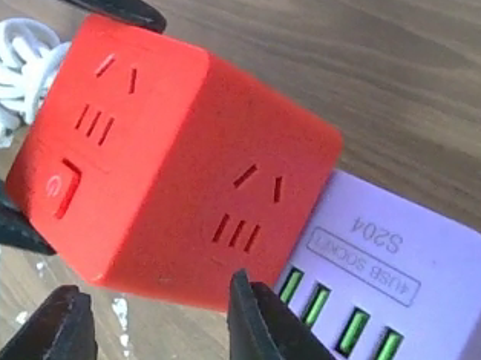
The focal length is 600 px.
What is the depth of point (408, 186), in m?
0.185
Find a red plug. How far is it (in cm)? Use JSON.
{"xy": [166, 170], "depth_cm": 13.2}
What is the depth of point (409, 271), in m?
0.144
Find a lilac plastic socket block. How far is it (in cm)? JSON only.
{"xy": [418, 304], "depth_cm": 14.0}
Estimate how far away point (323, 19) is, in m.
0.232
